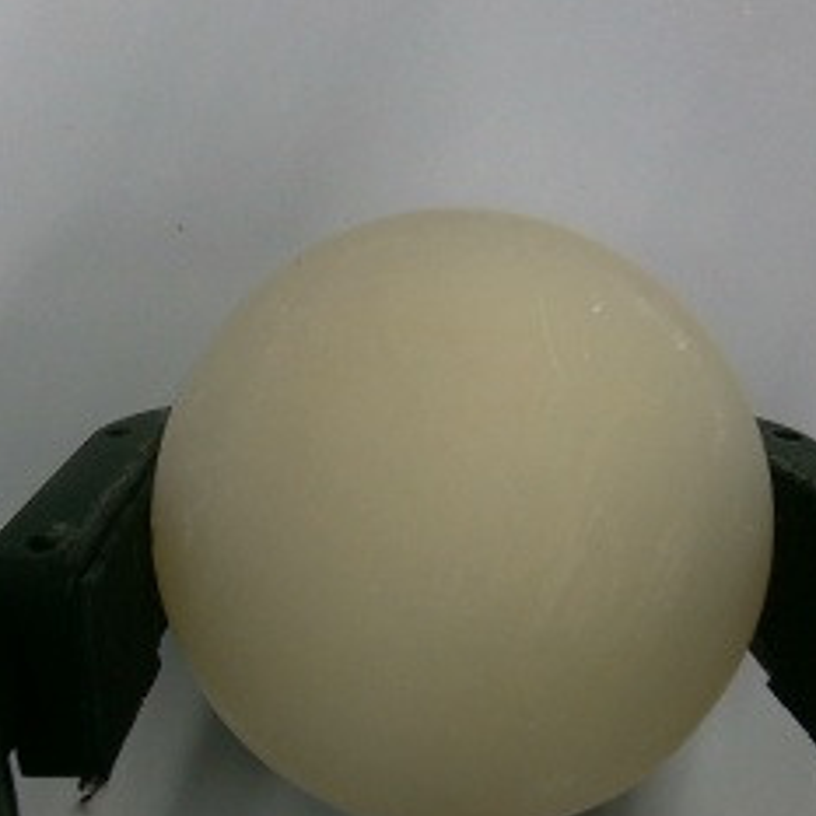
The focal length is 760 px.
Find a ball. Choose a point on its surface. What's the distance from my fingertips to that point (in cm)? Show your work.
Where the fingertips would meet: at (439, 460), depth: about 11.4 cm
Ball: at (464, 488), depth: about 6.9 cm
Ahead = object depth - fingertip depth = 6.9 - 11.4 = -4.5 cm
Right of the fingertips: about -0.1 cm
Down from the fingertips: about 0.0 cm
Total distance = sqrt(ahead^2 + right^2 + down^2) = sqrt((-4.5)^2 + (-0.1)^2 + 0.0^2) = 4.5 cm
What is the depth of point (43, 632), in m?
0.07
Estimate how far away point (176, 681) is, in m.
0.11
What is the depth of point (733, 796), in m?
0.11
